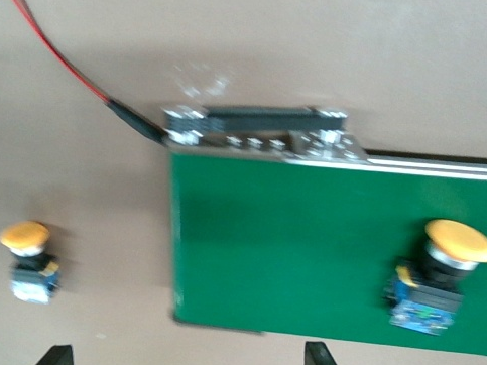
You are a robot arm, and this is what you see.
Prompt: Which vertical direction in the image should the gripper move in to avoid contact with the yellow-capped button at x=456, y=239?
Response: down

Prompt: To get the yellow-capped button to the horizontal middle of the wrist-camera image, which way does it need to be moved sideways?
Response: left

